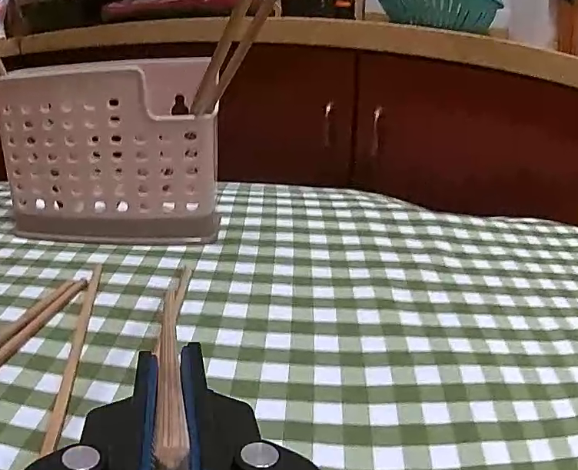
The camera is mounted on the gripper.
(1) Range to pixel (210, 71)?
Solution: 32.1 cm.
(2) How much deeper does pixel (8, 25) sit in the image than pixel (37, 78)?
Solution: 74.9 cm.
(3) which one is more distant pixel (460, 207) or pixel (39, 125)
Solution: Pixel (460, 207).
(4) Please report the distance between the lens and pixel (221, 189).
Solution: 52.7 cm.
